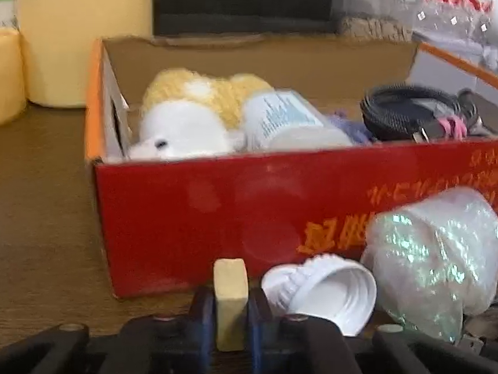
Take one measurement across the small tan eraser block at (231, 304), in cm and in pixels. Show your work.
True size ≈ 3.1 cm
Edges: (231, 259), (231, 351)
Size in the image = 351 - 259 = 92 px
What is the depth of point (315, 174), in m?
0.174
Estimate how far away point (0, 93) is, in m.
0.344
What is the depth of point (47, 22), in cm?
34.4
